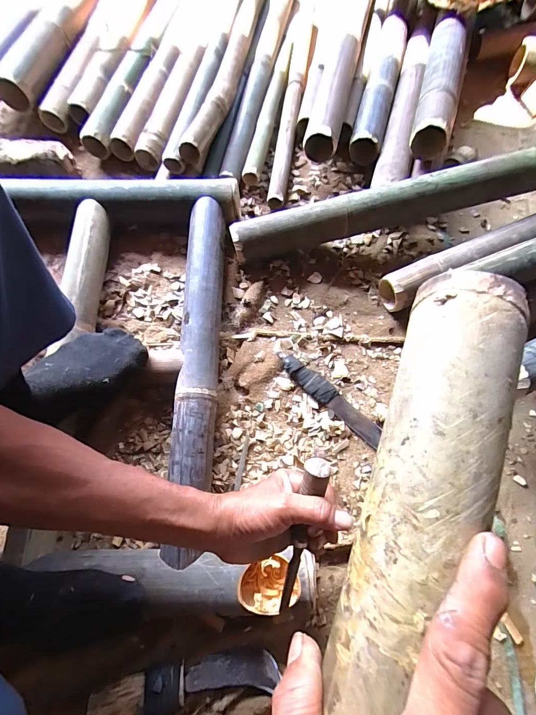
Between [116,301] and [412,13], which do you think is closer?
[116,301]

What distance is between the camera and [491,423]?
163mm

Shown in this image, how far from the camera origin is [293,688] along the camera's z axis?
148 millimetres

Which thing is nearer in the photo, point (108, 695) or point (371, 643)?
point (371, 643)

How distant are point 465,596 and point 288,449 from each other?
40.8 centimetres

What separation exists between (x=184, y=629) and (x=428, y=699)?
1.443 ft

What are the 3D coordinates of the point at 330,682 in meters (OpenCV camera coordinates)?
(0.030, 0.156, 0.148)

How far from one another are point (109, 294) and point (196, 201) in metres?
0.23

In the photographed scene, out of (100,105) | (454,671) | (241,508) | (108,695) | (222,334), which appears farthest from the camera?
(100,105)

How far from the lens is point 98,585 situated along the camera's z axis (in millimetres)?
378

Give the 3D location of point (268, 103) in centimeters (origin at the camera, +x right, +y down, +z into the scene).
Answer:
(0.2, -54.2, 74.9)

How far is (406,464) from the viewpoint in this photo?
0.547 feet

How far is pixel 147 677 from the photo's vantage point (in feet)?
1.30

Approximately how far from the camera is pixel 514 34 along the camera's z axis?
2.696 feet

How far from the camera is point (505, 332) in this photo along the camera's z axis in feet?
0.58

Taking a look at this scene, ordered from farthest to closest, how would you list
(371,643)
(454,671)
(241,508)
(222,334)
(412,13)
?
(412,13), (222,334), (241,508), (371,643), (454,671)

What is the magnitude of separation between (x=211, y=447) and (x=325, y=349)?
257 millimetres

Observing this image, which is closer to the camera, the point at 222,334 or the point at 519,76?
the point at 222,334

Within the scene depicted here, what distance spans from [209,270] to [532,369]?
505 millimetres

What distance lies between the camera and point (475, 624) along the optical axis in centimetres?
12.2

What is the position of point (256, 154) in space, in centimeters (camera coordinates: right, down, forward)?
(-2.2, -40.8, 69.9)

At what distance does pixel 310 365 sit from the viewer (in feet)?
1.91

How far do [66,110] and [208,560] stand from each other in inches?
34.34
